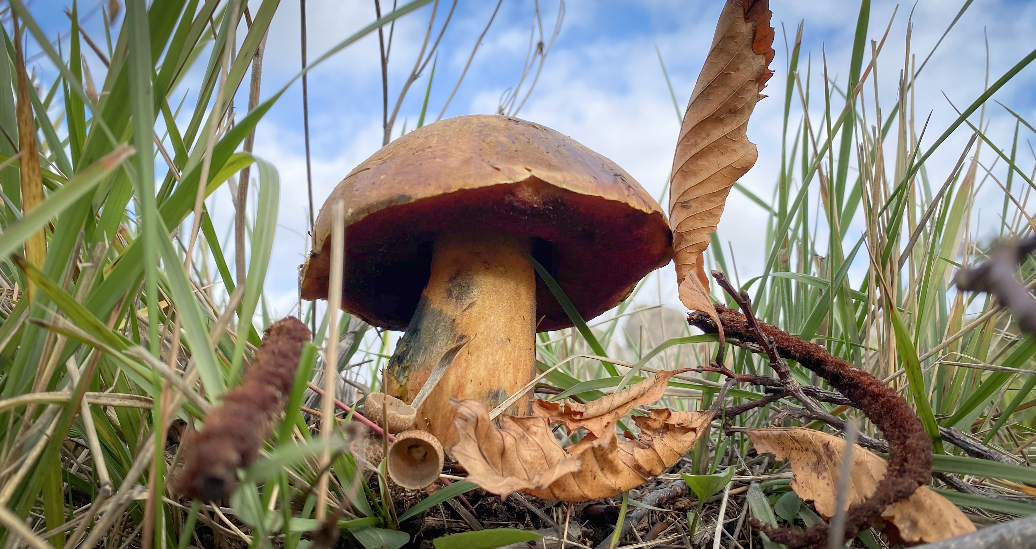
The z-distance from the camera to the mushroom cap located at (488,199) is 184 mm.
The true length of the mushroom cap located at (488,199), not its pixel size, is 98 mm.
